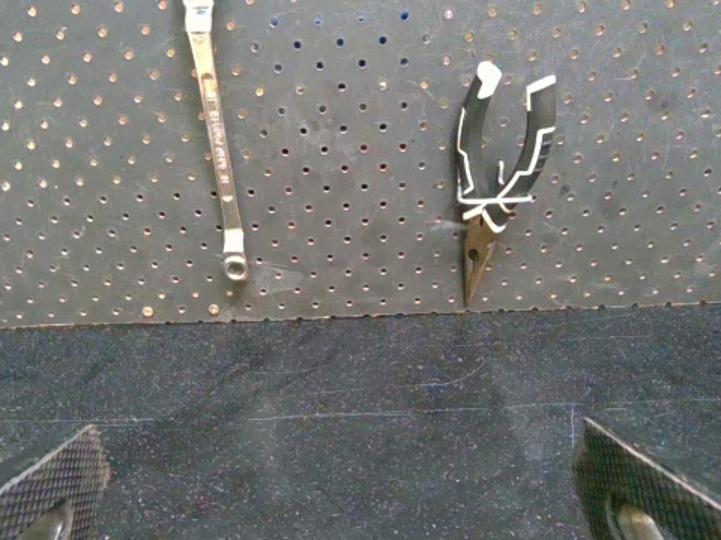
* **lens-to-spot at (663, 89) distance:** 31 centimetres
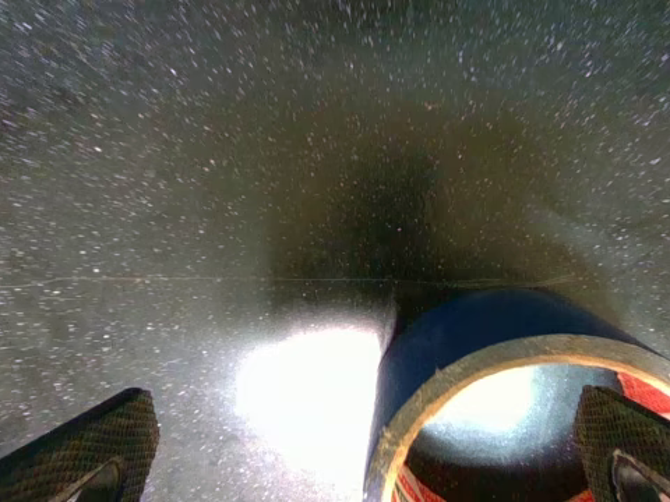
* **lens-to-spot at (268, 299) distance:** 16 centimetres
